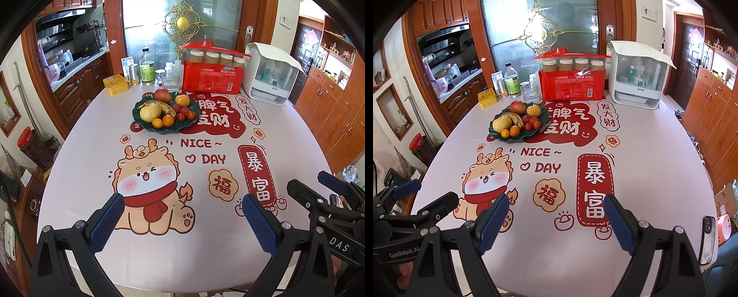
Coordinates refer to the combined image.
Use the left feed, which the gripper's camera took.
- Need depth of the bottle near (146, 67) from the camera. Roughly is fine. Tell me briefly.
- About 566 millimeters.
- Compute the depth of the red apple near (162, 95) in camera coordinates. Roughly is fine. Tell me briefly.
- Roughly 483 millimeters from the viewpoint.
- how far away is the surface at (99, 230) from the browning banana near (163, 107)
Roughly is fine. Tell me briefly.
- ~447 millimeters
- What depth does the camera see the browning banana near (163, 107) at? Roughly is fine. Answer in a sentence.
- I'd estimate 462 millimeters.
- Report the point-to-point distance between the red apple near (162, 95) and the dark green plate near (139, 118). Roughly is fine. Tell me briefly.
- 128 millimeters or so.
